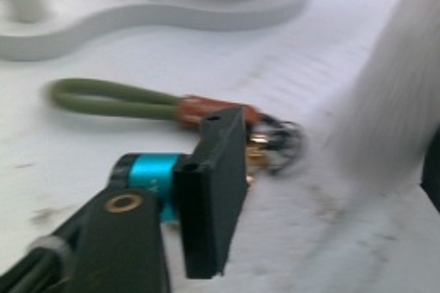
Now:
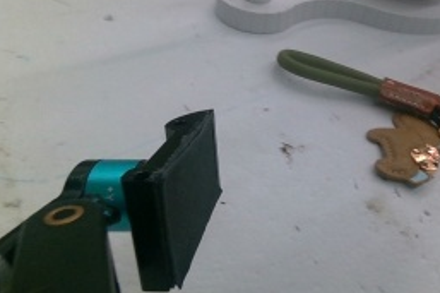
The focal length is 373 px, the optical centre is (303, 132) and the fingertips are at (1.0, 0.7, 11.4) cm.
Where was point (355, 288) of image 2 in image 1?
out of view
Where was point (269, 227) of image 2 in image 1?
out of view
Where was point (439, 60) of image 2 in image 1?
[269, 58]
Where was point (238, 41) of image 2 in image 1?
[4, 76]
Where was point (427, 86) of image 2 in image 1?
[248, 93]
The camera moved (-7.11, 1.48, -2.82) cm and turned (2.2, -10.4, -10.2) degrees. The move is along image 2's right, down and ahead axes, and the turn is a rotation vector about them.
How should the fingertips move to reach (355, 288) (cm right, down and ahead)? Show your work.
Match in image 1: out of view, so can't triangulate
Estimated depth ≈ 14.4 cm
Right of the camera = (x - centre x) × depth / focal length = (355 - 303) × 14.4 / 373 = 2.0 cm
Down from the camera = (y - centre y) × depth / focal length = (288 - 132) × 14.4 / 373 = 6.0 cm
From the fingertips = (right, down, depth) - fingertips = (2.0, 6.0, 14.4) - (1.0, 0.7, 11.4) = (1.0, 5.3, 3.0) cm
Between the fingers? no
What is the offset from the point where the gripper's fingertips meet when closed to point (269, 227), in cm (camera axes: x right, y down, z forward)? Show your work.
Match in image 1: out of view, so can't triangulate
Estimated depth ≈ 15.7 cm
Right of the camera = (x - centre x) × depth / focal length = (269 - 303) × 15.7 / 373 = -1.4 cm
Down from the camera = (y - centre y) × depth / focal length = (227 - 132) × 15.7 / 373 = 4.0 cm
From the fingertips = (right, down, depth) - fingertips = (-1.4, 4.0, 15.7) - (1.0, 0.7, 11.4) = (-2.4, 3.3, 4.3) cm
Between the fingers? no
